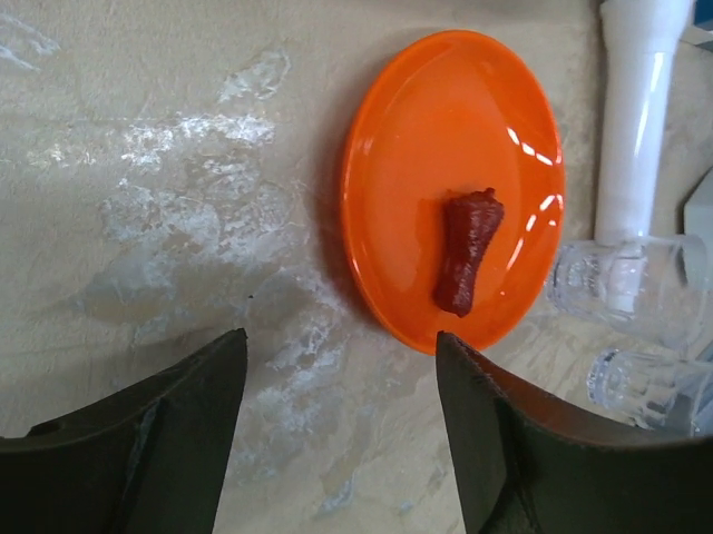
Along the approach vector, what's the offset from the TCP to the dark red scrap near (468, 251), in centimeters? Roughly is fine. Reply in plain English. It's 6 centimeters.
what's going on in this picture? a gripper's two dark fingers are over a beige mottled surface with an orange plate holding a small reddish-brown drumstick-shaped item, with clear cups and a white rod-like object off to the right.
Is the dark red scrap near (468, 251) to your left, gripper-wise? (Y/N) N.
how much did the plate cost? i can't tell the plate's price from a photo.
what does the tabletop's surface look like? beige with mottled, whitish patches
